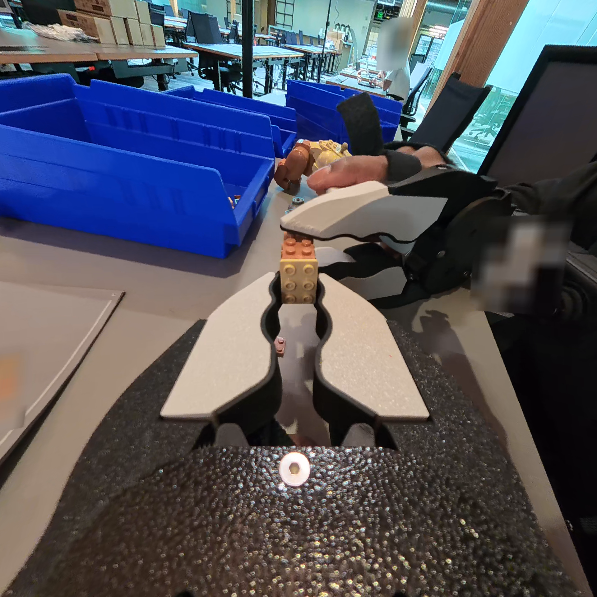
**is the spot at pixel (362, 547) behind the spot at pixel (423, 186) depth-wise
(Y/N)**
N

**is the spot at pixel (297, 104) behind the spot at pixel (310, 590) depth-wise
(Y/N)**
Y

**is the spot at pixel (303, 561) behind the spot at pixel (358, 47) depth-wise
(Y/N)**
N

